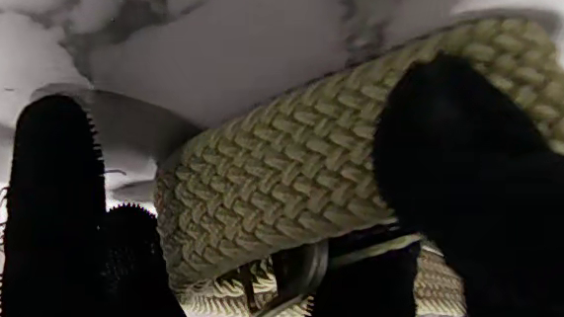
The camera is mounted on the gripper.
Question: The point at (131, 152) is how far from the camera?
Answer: 0.135 meters

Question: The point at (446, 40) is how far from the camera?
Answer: 0.109 meters

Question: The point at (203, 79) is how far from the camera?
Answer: 0.112 meters

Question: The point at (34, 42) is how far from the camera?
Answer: 0.092 meters

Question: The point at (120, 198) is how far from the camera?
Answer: 0.157 meters

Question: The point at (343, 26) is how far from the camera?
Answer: 0.106 meters

